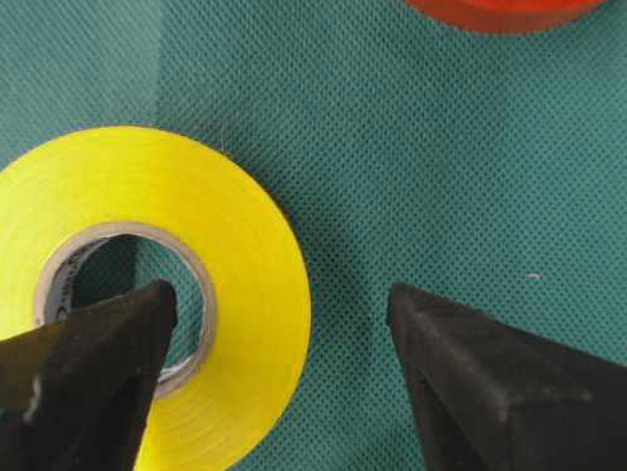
Relative to the camera, the spot at pixel (405, 132) sits at a depth of 184mm.
The camera is separated from the spot at pixel (300, 125) by 184mm.
The scene depth at the spot at pixel (526, 163) is 184mm.
The camera sees the spot at pixel (118, 264) at a depth of 183mm.
The spot at pixel (61, 215) appears at a camera distance of 164mm.
